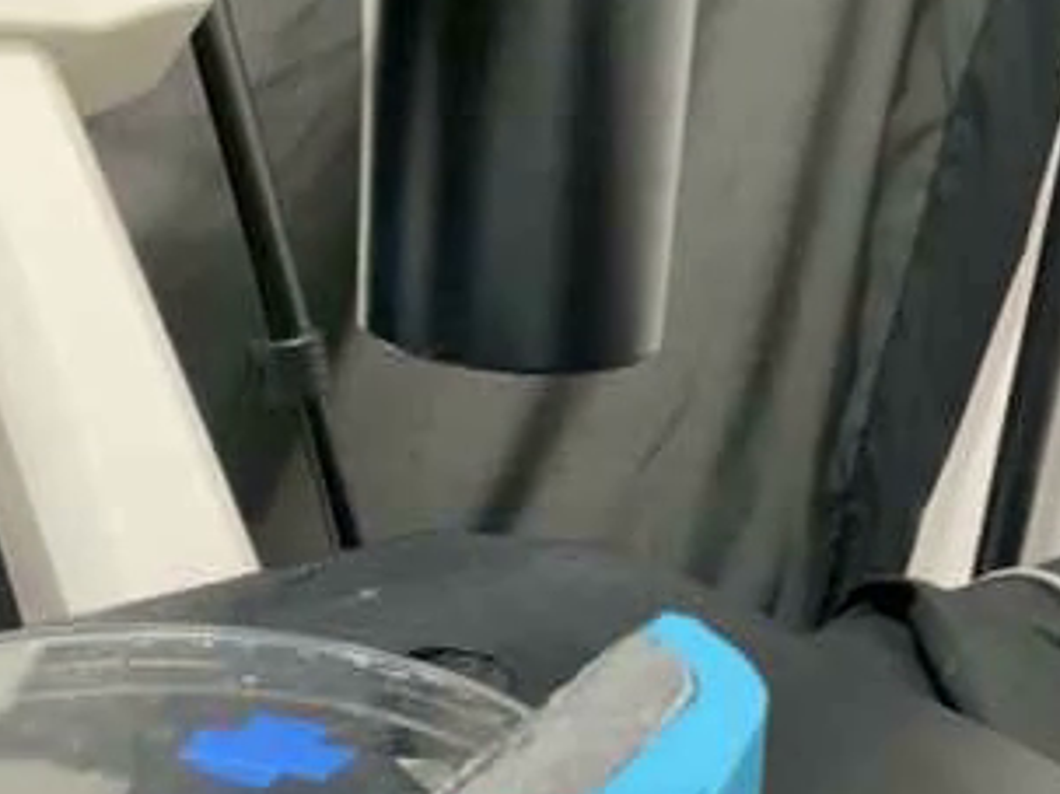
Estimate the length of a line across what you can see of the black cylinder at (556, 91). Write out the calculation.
Real span ≈ 4.2 cm
Edge pixels: (369, 77), (686, 102)
Span in pixels = √((686 - 369)² + (102 - 77)²) = 318 px
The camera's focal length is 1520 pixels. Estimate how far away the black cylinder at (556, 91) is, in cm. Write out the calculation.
Distance from the camera = focal length · real span / span in pixels = 1520 · 4.2 / 318 = 20.1 cm
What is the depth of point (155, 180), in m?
0.811
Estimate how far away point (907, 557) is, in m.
1.042
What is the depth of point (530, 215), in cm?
19.9
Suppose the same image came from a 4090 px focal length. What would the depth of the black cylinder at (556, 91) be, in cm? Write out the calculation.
Distance from the camera = focal length · real span / span in pixels = 4090 · 4.2 / 318 = 54.0 cm
